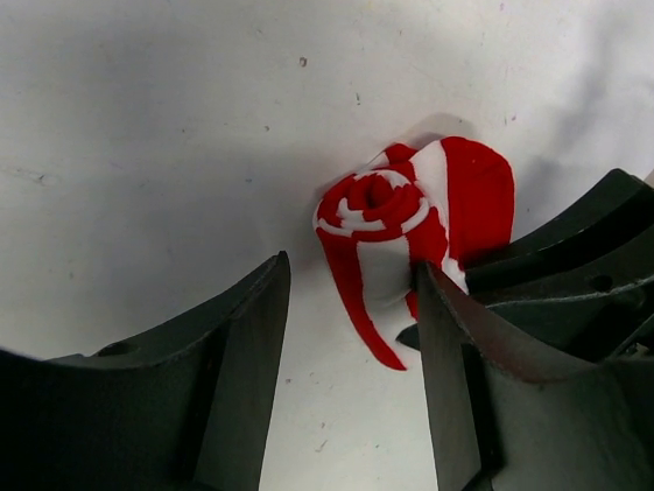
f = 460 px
Prompt: Side of the rolled red-and-white striped fabric sock located at [396, 224] with respect to the end effector: left or right? Tell me briefly.
Response: Easy: right.

Prompt: How far is the rolled red-and-white striped fabric sock located at [396, 224] in front of your fingers, counting only the gripper's forward direction (cm)? Tell me briefly.
Response: About 1.0 cm along the axis.

